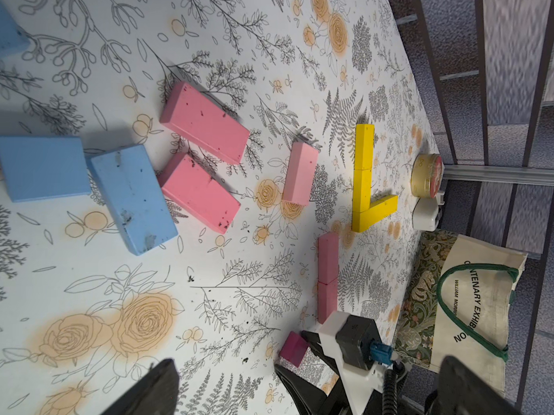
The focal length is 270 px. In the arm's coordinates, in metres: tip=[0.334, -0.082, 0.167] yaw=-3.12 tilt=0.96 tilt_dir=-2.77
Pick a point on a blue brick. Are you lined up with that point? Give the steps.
Blue brick: pixel (123, 171)
Going straight down, the gripper lands at: (133, 273)
Gap right in the image ≈ -0.005 m
Gap up in the image ≈ 0.063 m
Image right, in the arm's axes = (cos(yaw), sin(yaw)) = (cos(-3.12), sin(-3.12)) = (-1.000, -0.022)
Image up, in the arm's axes = (-sin(yaw), cos(yaw)) = (0.022, -1.000)
Move = gap right × image right + gap up × image up = -0.005 × (-1.000, -0.022) + 0.063 × (0.022, -1.000) = (0.006, -0.063) m
New position = tip + move = (0.334, -0.082) + (0.006, -0.063) = (0.340, -0.145) m
Distance to move = √(0.006² + (-0.063)²) = 0.063 m
Lined up (within 0.02 m)? 0.063 ≥ 0.02, so no
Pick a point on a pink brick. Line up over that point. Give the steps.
Pink brick: pixel (302, 163)
Going straight down, the gripper lands at: (133, 273)
Gap right in the image ≈ 0.158 m
Gap up in the image ≈ 0.069 m
Image right, in the arm's axes = (cos(yaw), sin(yaw)) = (cos(-3.12), sin(-3.12)) = (-1.000, -0.022)
Image up, in the arm's axes = (-sin(yaw), cos(yaw)) = (0.022, -1.000)
Move = gap right × image right + gap up × image up = 0.158 × (-1.000, -0.022) + 0.069 × (0.022, -1.000) = (-0.156, -0.072) m
New position = tip + move = (0.334, -0.082) + (-0.156, -0.072) = (0.178, -0.154) m
Distance to move = √((-0.156)² + (-0.072)²) = 0.172 m
Lined up already (within 0.02 m)? 0.172 ≥ 0.02, so no
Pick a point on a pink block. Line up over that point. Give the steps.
Pink block: pixel (191, 115)
Going straight down, the gripper lands at: (133, 273)
Gap right in the image ≈ 0.038 m
Gap up in the image ≈ 0.098 m
Image right, in the arm's axes = (cos(yaw), sin(yaw)) = (cos(-3.12), sin(-3.12)) = (-1.000, -0.022)
Image up, in the arm's axes = (-sin(yaw), cos(yaw)) = (0.022, -1.000)
Move = gap right × image right + gap up × image up = 0.038 × (-1.000, -0.022) + 0.098 × (0.022, -1.000) = (-0.036, -0.099) m
New position = tip + move = (0.334, -0.082) + (-0.036, -0.099) = (0.298, -0.181) m
Distance to move = √((-0.036)² + (-0.099)²) = 0.105 m
Lined up already (within 0.02 m)? 0.105 ≥ 0.02, so no
